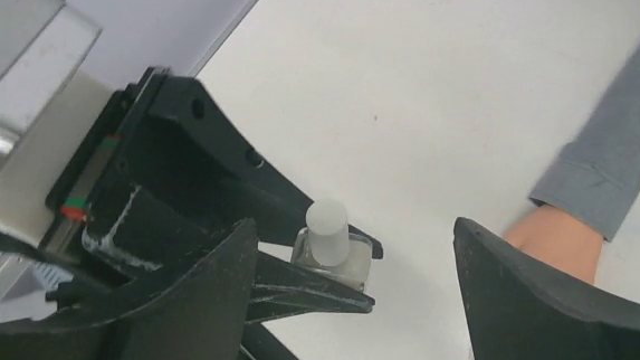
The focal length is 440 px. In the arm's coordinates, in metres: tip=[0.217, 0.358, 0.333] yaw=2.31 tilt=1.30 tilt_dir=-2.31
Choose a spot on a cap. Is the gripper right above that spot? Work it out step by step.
Cap: at (328, 218)
Going straight down, the gripper lands at: (452, 317)
Gap right in the picture ≈ -0.014 m
Gap up in the picture ≈ 0.009 m
Picture right, in the arm's axes = (cos(yaw), sin(yaw)) = (cos(2.31), sin(2.31)) = (-0.674, 0.739)
Picture up, in the arm's axes = (-sin(yaw), cos(yaw)) = (-0.739, -0.674)
Move = gap right × picture right + gap up × picture up = -0.014 × (-0.674, 0.739) + 0.009 × (-0.739, -0.674) = (0.003, -0.016) m
Target = tip + move = (0.217, 0.358) + (0.003, -0.016) = (0.220, 0.342) m
Distance to move = √(0.003² + (-0.016)²) = 0.016 m
Lined up (within 0.02 m)? 0.016 < 0.02, so yes
